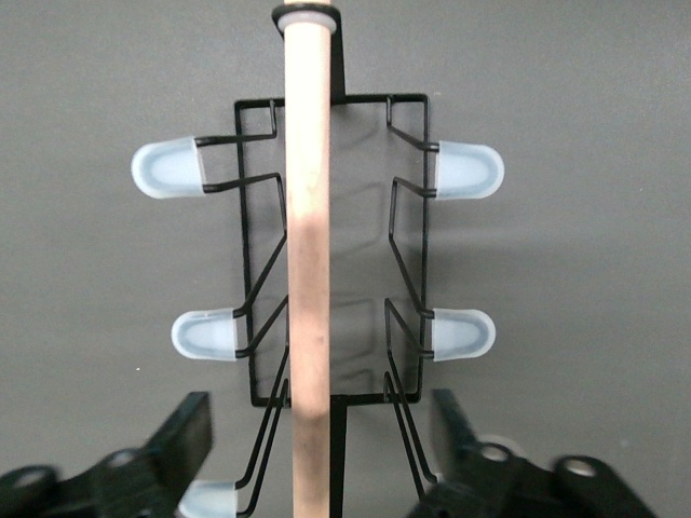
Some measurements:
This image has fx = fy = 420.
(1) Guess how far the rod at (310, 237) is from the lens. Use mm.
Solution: 130 mm.
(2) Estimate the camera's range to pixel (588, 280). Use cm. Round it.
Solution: 31 cm.
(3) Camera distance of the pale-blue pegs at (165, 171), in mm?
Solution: 143 mm.
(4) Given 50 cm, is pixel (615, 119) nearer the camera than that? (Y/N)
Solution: Y.
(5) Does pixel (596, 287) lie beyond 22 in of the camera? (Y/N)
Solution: N.
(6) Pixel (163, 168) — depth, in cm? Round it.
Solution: 14 cm.
